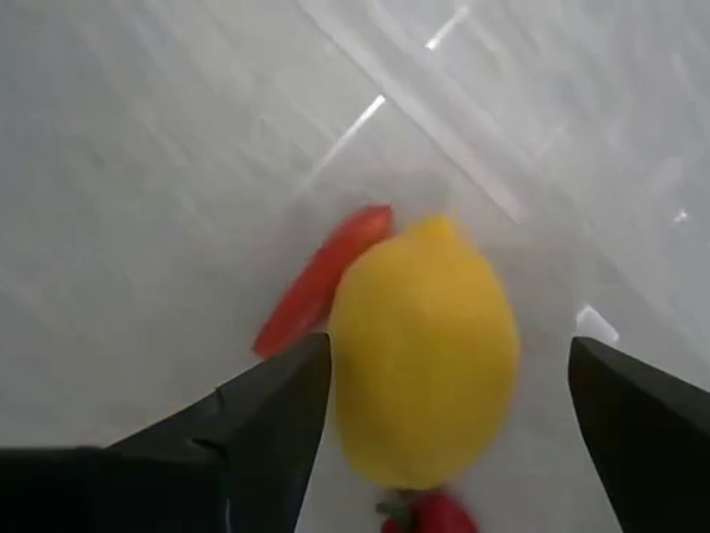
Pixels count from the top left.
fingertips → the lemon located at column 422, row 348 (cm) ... 0.8
